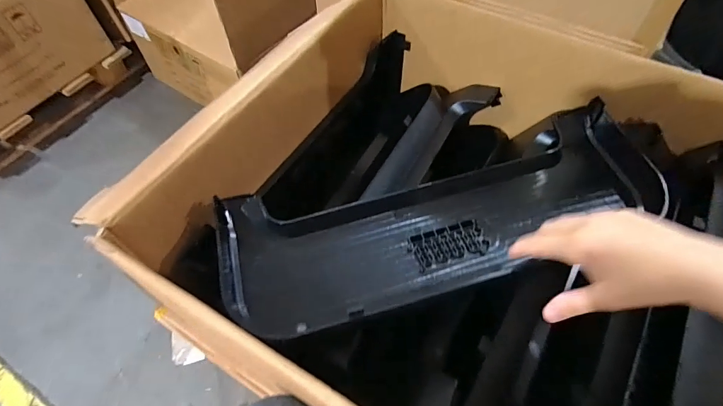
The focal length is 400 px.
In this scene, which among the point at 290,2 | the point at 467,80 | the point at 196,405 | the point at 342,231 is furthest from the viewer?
the point at 290,2

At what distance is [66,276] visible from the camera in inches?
39.78

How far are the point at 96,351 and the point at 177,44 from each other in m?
0.74

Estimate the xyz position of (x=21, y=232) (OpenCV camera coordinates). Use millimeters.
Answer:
(-904, 78, 1051)

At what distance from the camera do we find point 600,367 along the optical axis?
372mm

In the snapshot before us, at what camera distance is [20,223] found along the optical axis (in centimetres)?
105.9

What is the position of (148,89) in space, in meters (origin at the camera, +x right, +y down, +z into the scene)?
(-0.691, -0.369, 1.285)

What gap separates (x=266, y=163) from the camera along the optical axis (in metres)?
0.59

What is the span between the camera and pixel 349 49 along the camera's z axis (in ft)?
2.02

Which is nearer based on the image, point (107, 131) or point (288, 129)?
point (288, 129)

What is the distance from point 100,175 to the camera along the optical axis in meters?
1.21

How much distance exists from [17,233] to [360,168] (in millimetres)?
988

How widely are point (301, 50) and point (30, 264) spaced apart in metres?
0.98

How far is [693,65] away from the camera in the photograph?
1.14 m

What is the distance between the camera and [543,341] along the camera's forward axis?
0.43 m

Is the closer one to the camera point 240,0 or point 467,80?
point 467,80

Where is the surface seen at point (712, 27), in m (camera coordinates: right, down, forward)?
(0.946, -0.471, 1.065)

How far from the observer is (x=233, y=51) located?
0.88 meters

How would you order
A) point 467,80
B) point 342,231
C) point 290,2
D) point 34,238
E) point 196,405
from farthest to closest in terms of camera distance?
1. point 34,238
2. point 290,2
3. point 196,405
4. point 467,80
5. point 342,231

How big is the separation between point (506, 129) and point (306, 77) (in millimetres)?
358

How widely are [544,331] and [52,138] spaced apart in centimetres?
130.4

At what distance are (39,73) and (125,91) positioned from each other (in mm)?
257

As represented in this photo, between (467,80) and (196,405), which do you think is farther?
(196,405)
